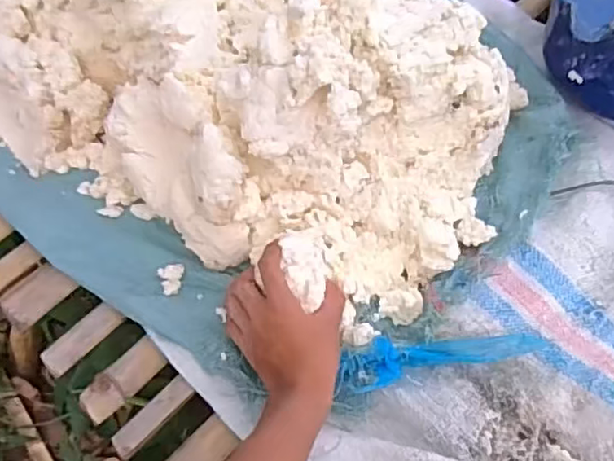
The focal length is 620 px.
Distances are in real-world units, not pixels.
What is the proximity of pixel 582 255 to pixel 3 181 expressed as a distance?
0.676 m

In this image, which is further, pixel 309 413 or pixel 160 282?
pixel 160 282

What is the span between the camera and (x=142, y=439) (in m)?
0.593

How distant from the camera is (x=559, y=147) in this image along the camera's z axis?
691 mm

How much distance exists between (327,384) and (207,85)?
331 millimetres

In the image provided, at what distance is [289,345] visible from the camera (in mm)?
557

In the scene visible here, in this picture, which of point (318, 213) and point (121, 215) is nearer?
point (318, 213)

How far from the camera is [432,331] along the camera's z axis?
2.023 feet

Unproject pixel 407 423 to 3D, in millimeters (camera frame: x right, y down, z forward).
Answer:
(92, 178, 580)

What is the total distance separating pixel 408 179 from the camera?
65.3 centimetres

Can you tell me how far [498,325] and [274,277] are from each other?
0.239 m

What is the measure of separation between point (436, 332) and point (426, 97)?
234mm

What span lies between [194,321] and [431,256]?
0.258 metres

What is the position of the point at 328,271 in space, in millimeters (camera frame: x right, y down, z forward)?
(22, 42, 638)

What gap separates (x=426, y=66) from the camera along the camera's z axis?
0.593 m

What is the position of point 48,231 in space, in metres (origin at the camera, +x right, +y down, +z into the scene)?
(-0.302, 0.001, 0.709)

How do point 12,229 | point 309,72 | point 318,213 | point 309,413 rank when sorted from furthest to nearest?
point 12,229
point 318,213
point 309,72
point 309,413

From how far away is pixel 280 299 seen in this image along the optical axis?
57.5 centimetres

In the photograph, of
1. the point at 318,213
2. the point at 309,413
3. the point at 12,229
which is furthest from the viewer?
the point at 12,229

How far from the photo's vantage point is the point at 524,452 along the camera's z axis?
0.558 meters

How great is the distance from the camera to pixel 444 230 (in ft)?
2.140

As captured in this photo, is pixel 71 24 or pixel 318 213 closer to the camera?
pixel 318 213

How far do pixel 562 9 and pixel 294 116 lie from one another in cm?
35.7
